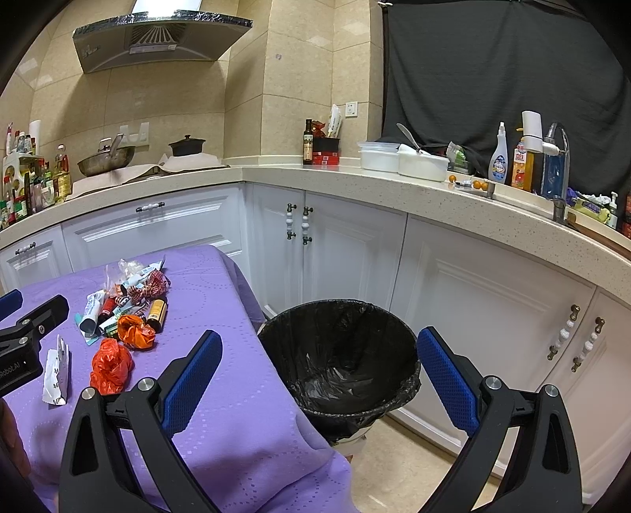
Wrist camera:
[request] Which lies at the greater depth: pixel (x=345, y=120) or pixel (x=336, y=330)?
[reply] pixel (x=345, y=120)
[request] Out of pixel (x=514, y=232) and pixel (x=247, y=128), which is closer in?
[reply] pixel (x=514, y=232)
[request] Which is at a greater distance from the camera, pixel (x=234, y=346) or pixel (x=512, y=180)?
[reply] pixel (x=512, y=180)
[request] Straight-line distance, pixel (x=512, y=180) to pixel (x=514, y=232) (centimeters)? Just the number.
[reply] 64.3
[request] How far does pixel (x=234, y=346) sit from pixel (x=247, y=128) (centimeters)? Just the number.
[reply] 117.2
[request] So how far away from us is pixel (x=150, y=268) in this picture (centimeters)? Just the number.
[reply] 38.2
